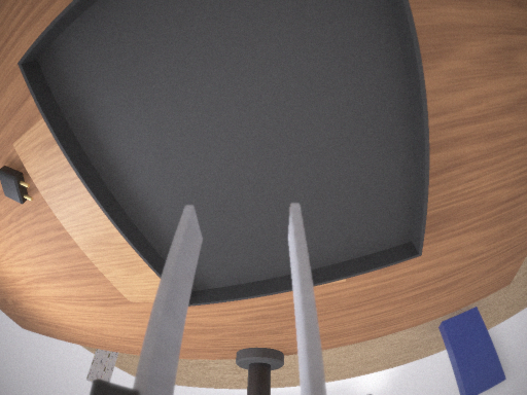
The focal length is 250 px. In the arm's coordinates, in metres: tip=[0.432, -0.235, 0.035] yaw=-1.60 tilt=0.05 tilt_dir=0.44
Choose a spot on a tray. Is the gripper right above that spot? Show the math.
Tray: at (244, 131)
Where the gripper would land: (253, 144)
Error right in the image ≈ -0.006 m
Error up in the image ≈ 0.010 m
Image right, in the arm's axes = (cos(yaw), sin(yaw)) = (cos(-1.60), sin(-1.60)) = (-0.029, -1.000)
Image up, in the arm's axes = (-sin(yaw), cos(yaw)) = (1.000, -0.029)
Move = error right * image right + error up * image up = -0.006 * (-0.029, -1.000) + 0.010 * (1.000, -0.029) = (0.010, 0.006) m
Target = tip + move = (0.432, -0.235) + (0.010, 0.006) = (0.442, -0.229) m
Length of the move = sqrt(0.010^2 + 0.006^2) = 0.012 m
Lined up (within 0.02 m)? 0.012 < 0.02, so yes
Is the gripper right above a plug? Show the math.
Plug: at (14, 184)
Where the gripper would land: (253, 144)
Error right in the image ≈ -0.265 m
Error up in the image ≈ -0.017 m
Image right, in the arm's axes = (cos(yaw), sin(yaw)) = (cos(-1.60), sin(-1.60)) = (-0.029, -1.000)
Image up, in the arm's axes = (-sin(yaw), cos(yaw)) = (1.000, -0.029)
Move = error right * image right + error up * image up = -0.265 * (-0.029, -1.000) + (-0.017) * (1.000, -0.029) = (-0.009, 0.265) m
Target = tip + move = (0.432, -0.235) + (-0.009, 0.265) = (0.423, 0.030) m
Length of the move = sqrt((-0.009)^2 + 0.265^2) = 0.265 m
Lined up (within 0.02 m)? 0.265 >= 0.02, so no
